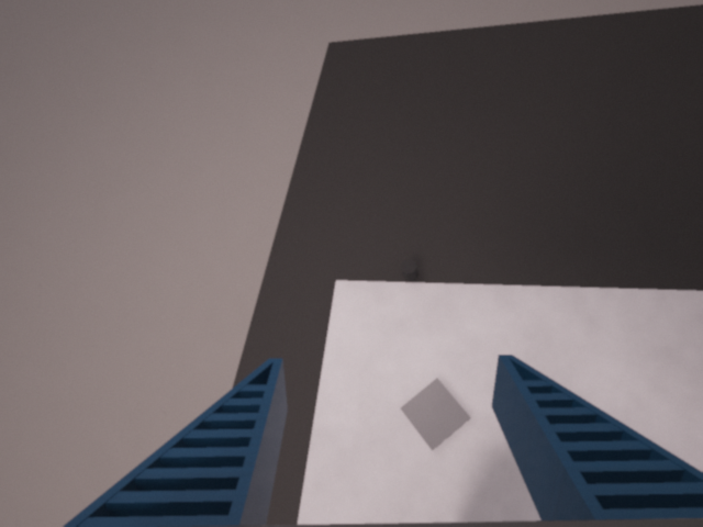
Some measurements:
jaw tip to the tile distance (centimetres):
31.1
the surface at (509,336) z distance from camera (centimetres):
42.1
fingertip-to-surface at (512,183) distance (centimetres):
43.6
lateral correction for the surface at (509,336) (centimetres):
14.8 right
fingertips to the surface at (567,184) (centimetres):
44.7
